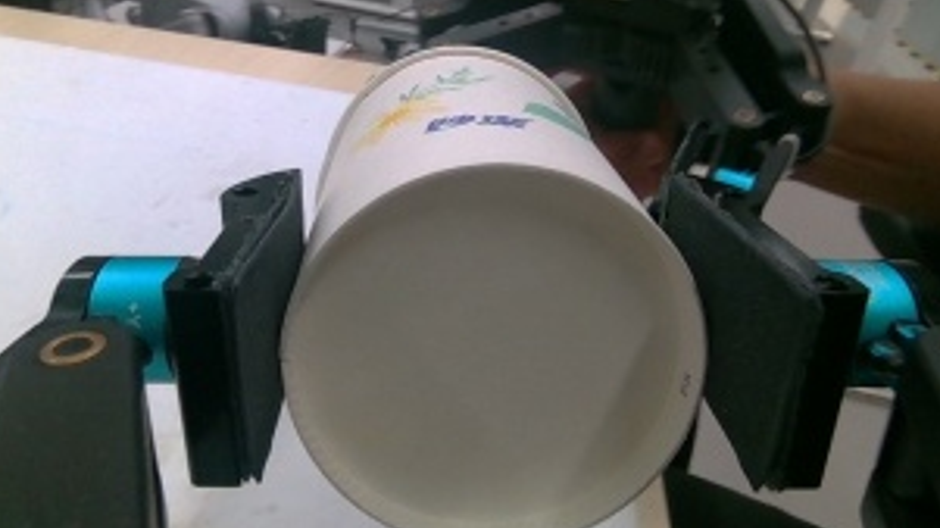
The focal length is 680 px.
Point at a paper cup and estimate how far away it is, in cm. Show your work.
Position in the image: (498, 342)
Endpoints: (299, 434), (630, 198)
Apparent size = sqrt((630 - 299)^2 + (434 - 198)^2) = 407 px
Actual size: about 5.1 cm
Depth = focal length * actual size / apparent size = 680 * 5.1 / 407 = 8.5 cm
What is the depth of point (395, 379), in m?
0.087
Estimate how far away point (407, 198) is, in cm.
8.1
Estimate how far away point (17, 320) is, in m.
0.278
